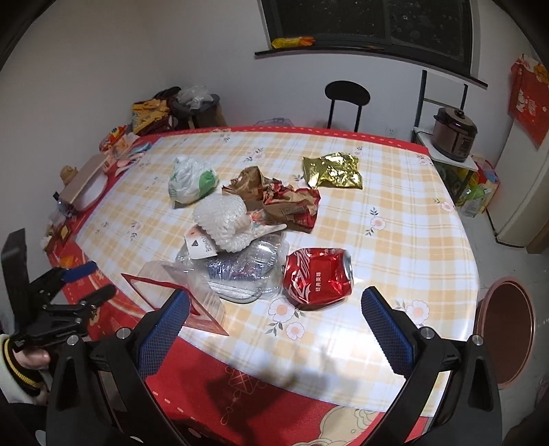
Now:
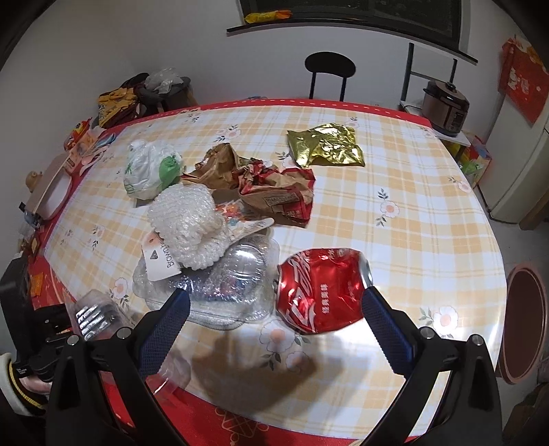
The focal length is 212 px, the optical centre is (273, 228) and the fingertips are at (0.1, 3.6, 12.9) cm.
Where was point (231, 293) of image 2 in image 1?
[251, 271]
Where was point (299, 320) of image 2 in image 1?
[298, 293]
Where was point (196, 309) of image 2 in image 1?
[223, 284]
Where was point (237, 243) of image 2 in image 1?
[259, 239]
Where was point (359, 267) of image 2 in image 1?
[343, 260]
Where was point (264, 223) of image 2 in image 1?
[279, 227]
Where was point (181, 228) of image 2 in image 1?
[223, 222]
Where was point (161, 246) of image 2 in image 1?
[201, 237]
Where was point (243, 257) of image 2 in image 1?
[262, 250]
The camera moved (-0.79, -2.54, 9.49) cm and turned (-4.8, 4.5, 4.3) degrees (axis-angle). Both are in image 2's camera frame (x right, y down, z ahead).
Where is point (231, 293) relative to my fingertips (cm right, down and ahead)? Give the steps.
In image 1: (251, 271)
Lens distortion: small
Without the rotation = (251, 271) rotated by (4.8, -4.5, -4.3) degrees = (237, 255)
Disparity in y = 255 - 293 = -38 px
Pixels from centre = 255 - 228 = 27 px
Depth = (focal length × move down - pixels from centre × move ahead) / disparity = (212 × (-2.54) - 27 × 9.49) / (-38) = (-538.48 - 256.23) / (-38) = -794.71 / (-38) = 20.9 cm
Right of the camera ≈ -4.4 cm
Down from the camera ≈ 6.7 cm
Offset = (right, down, depth) - fingertips = (-4.4, 6.7, 20.9) - (0.1, 3.6, 12.9) = (-4.5, 3.1, 8.0) cm
Would the fingertips close on that exact spot? no
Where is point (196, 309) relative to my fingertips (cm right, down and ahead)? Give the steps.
In image 1: (223, 284)
Lens distortion: too large to triangulate
Depth by eye ≈ 22.6 cm
Right of the camera ≈ -9.1 cm
Down from the camera ≈ 9.6 cm
Offset = (right, down, depth) - fingertips = (-9.1, 9.6, 22.6) - (0.1, 3.6, 12.9) = (-9.2, 6.0, 9.7) cm
Would the fingertips close on that exact spot? no
